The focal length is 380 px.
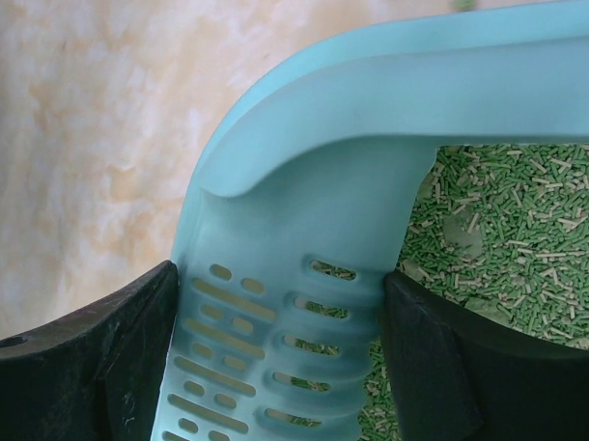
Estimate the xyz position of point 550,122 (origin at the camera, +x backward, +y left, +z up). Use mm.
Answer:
(-82, -56, 21)

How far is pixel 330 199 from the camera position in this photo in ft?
0.37

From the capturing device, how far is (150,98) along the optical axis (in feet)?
0.90

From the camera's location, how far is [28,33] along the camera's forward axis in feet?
1.08

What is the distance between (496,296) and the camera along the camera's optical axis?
179 mm

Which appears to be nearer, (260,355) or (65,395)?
(65,395)

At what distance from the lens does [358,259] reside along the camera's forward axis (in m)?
0.12

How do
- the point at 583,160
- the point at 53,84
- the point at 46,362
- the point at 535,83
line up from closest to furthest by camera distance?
the point at 46,362, the point at 535,83, the point at 583,160, the point at 53,84

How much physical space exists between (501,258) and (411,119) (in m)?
0.12

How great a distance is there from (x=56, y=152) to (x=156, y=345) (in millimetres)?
275

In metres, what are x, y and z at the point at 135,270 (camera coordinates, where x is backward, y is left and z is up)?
(-0.283, 0.120, -0.038)

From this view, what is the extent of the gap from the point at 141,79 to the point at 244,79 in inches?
3.53

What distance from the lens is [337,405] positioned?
0.410 ft

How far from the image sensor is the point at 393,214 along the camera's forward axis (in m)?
0.12

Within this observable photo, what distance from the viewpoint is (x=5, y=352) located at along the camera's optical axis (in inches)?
2.56

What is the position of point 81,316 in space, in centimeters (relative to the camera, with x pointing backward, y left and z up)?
(-9.1, 5.2, -2.4)

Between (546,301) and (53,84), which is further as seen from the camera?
(53,84)

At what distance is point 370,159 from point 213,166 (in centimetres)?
4.6

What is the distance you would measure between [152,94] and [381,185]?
0.23 m

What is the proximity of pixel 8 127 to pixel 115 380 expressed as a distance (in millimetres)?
362

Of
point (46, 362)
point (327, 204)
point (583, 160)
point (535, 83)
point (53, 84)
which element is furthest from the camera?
point (53, 84)

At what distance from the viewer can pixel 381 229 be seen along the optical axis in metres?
0.12

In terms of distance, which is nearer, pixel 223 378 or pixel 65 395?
pixel 65 395
